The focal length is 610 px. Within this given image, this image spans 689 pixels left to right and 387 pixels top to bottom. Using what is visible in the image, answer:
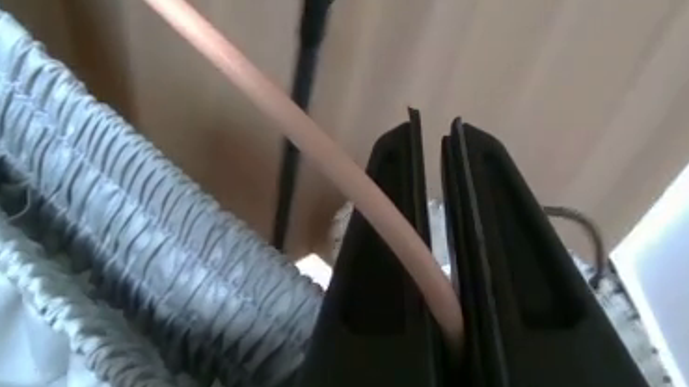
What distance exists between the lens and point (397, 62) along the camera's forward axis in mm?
903

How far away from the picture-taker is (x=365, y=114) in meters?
0.973

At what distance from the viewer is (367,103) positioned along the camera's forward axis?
95.8cm

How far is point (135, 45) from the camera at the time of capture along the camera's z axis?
80.3 centimetres

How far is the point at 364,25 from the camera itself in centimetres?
84.7

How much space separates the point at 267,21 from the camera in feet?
2.653
